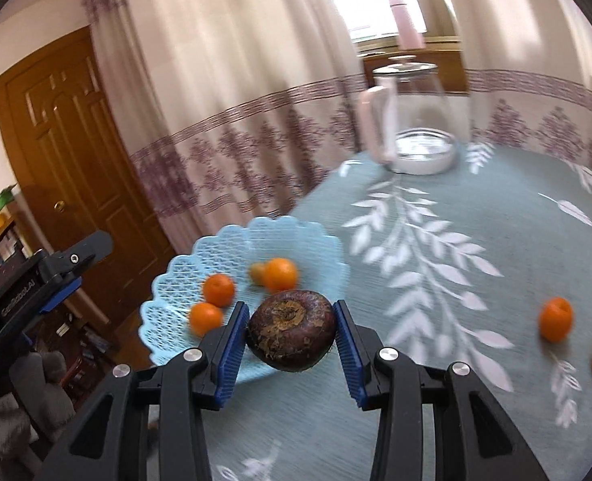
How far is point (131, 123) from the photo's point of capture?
3.469ft

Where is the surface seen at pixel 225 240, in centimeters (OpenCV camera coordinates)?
(-9.3, 0.0, 31.9)

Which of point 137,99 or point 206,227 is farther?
point 206,227

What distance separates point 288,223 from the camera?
0.297m

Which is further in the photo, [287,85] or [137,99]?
[137,99]

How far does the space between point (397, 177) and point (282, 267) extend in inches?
10.74

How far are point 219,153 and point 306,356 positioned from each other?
1.013m

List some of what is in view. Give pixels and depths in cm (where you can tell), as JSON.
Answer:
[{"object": "grey-green cloth", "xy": [407, 358]}, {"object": "dark fruit", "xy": [292, 333], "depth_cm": 9.7}, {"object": "basket", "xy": [163, 301], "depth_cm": 25.2}]

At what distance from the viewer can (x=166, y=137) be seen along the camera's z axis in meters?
1.171

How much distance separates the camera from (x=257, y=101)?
2.203ft

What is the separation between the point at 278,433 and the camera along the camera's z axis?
155mm

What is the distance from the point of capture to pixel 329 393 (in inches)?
6.84

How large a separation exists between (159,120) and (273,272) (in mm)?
1339

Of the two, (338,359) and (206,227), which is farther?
(206,227)

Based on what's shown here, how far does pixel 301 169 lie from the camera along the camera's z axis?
792 mm

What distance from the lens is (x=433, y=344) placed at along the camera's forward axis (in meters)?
0.177

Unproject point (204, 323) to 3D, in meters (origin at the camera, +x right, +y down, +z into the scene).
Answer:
(-0.092, 0.084, 0.228)

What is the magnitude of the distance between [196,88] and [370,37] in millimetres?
672
